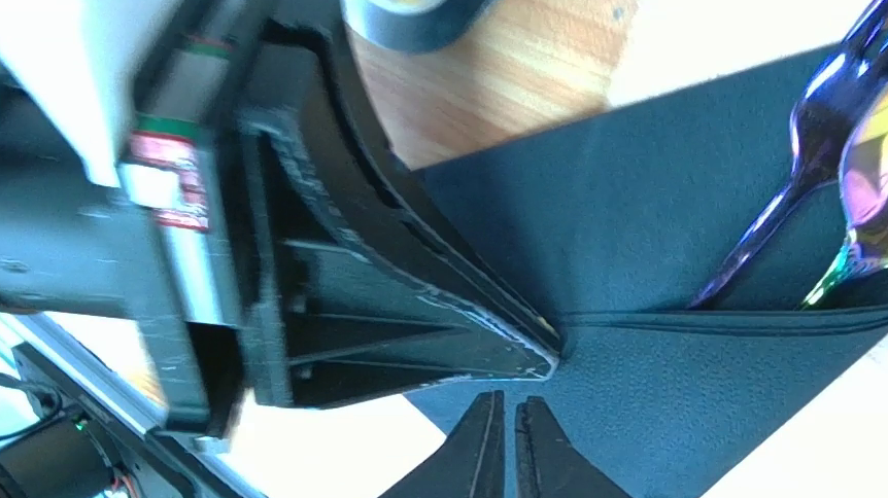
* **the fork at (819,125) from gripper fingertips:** 9.2 centimeters.
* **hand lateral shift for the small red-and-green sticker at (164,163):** Left 5.6 centimeters.
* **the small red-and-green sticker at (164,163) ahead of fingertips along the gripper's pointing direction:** 0.7 centimeters.
